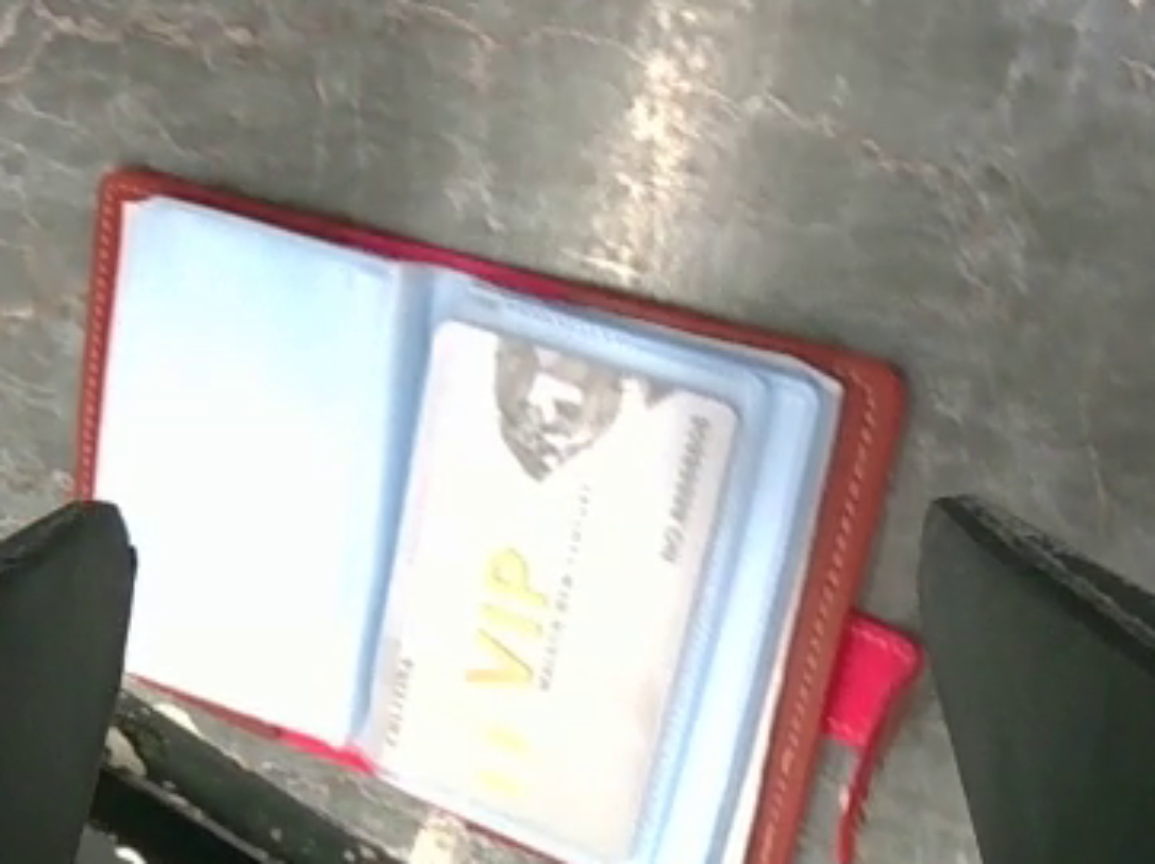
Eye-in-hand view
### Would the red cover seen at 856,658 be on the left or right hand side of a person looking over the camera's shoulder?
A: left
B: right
B

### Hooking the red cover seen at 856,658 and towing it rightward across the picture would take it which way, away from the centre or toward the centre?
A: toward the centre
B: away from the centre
B

